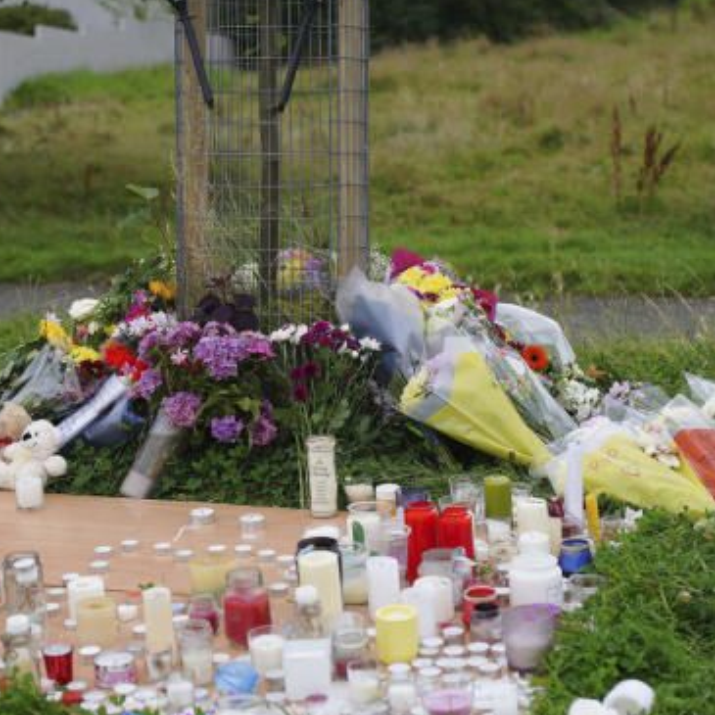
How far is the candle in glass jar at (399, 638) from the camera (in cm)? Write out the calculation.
Edges: (397, 604), (396, 663)
True size ≈ 14.2 cm
Size in the image = sqrt((397 - 396)^2 + (663 - 604)^2) = 59 px
Focal length ≈ 1330 px
Depth = focal length * true size / size in the image = 1330 * 14.2 / 59 = 320.1 cm
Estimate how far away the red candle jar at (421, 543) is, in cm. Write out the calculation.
Edges: (414, 501), (414, 581)
True size ≈ 23.0 cm
Size in the image = 581 - 501 = 80 px
Depth = focal length * true size / size in the image = 1330 * 23.0 / 80 = 382.4 cm
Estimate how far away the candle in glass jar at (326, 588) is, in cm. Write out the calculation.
Edges: (320, 549), (325, 632)
True size ≈ 21.3 cm
Size in the image = sqrt((325 - 320)^2 + (632 - 549)^2) = 83 px
Depth = focal length * true size / size in the image = 1330 * 21.3 / 83 = 341.3 cm
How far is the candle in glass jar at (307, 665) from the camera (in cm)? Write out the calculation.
Edges: (307, 638), (307, 701)
True size ≈ 14.1 cm
Size in the image = 701 - 638 = 63 px
Depth = focal length * true size / size in the image = 1330 * 14.1 / 63 = 297.7 cm
